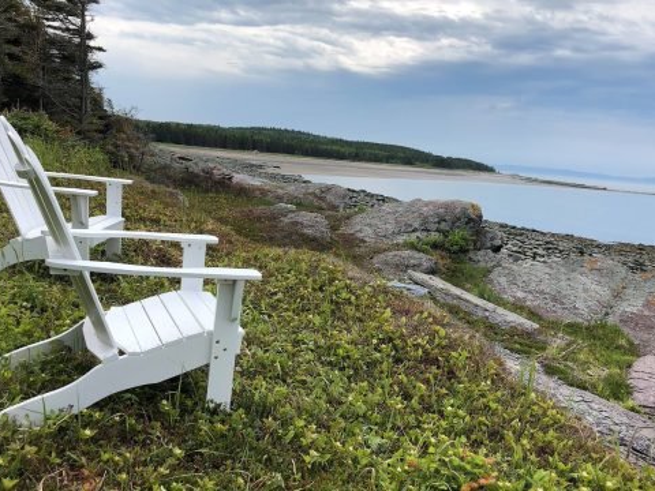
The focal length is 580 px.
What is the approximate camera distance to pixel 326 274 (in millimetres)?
6504

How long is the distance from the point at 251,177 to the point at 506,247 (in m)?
13.5

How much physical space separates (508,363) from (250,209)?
35.0ft

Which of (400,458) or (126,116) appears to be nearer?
(400,458)

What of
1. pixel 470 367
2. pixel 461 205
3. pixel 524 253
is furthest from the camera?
pixel 524 253

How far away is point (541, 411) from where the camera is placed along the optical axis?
14.6 feet

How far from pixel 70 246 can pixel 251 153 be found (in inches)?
2753

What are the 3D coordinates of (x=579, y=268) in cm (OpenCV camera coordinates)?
(586, 52, 1354)

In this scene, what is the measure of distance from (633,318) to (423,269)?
3809 mm

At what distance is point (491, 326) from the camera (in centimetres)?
799

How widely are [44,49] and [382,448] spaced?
18.5m

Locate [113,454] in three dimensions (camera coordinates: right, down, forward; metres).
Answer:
(-1.06, 1.04, 2.88)

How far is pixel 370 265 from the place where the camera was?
11246mm

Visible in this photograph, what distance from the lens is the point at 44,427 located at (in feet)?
9.58

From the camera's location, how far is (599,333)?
9.55m

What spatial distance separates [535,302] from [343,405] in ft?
26.6

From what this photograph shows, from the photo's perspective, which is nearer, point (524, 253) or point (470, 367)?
point (470, 367)

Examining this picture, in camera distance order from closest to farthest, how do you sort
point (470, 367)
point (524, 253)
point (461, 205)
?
point (470, 367)
point (461, 205)
point (524, 253)

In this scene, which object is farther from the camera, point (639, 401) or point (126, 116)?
point (126, 116)

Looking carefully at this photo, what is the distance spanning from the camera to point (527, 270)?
12.8m

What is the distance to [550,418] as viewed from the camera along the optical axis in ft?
14.4

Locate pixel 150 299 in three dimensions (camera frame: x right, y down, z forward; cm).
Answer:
(-119, 36, 391)

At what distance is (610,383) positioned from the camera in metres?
6.44
